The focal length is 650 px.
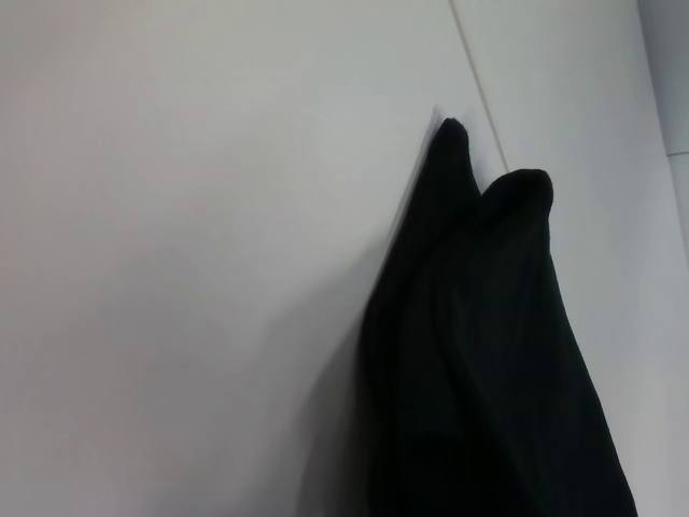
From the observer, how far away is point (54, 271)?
0.118 meters

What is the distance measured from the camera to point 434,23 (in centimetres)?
27.1

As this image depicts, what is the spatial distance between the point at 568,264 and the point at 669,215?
0.480 m

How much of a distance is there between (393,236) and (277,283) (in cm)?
6.7

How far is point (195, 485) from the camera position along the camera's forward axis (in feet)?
0.463

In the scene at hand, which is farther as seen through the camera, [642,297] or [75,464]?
[642,297]

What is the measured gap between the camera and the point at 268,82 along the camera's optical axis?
0.572ft

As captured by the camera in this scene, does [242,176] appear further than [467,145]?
No

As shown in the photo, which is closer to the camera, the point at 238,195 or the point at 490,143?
the point at 238,195

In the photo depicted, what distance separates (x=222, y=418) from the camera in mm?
150

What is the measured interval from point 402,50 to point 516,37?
0.478ft

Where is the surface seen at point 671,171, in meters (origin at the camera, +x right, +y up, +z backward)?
(0.433, 0.116, -0.859)

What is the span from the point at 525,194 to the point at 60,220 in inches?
8.34

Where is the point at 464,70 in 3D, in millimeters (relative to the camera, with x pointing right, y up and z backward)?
(57, 85, -295)

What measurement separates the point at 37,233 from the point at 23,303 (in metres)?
0.013

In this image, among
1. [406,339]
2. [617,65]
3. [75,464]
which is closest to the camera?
[75,464]

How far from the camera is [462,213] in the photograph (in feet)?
0.863

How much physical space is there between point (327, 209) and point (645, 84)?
26.61 inches

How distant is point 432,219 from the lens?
0.243 meters

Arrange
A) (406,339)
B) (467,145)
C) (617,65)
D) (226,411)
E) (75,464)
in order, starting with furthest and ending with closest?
(617,65) → (467,145) → (406,339) → (226,411) → (75,464)

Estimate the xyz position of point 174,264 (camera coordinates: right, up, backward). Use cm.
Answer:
(-3.5, -0.1, -14.2)

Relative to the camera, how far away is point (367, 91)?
219 millimetres

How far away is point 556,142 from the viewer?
41.2cm
